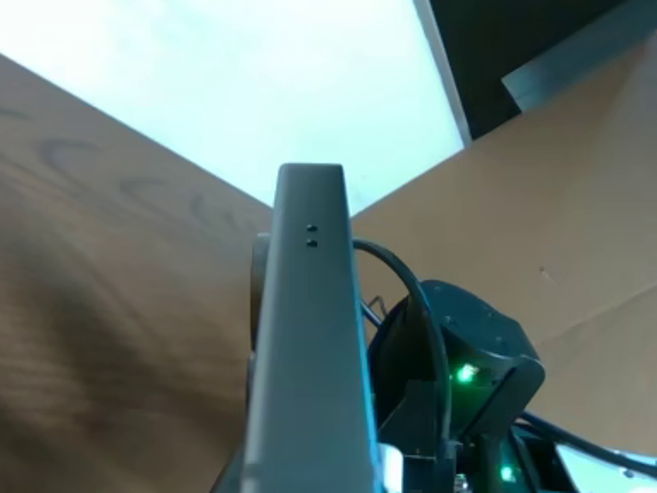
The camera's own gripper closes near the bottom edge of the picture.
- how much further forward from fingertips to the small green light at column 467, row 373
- 0.128m along the approach axis.
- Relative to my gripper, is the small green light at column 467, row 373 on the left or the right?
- Right!
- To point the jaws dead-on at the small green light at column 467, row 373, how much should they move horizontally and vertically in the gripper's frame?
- It's 0.066m to the right and 0.071m down.
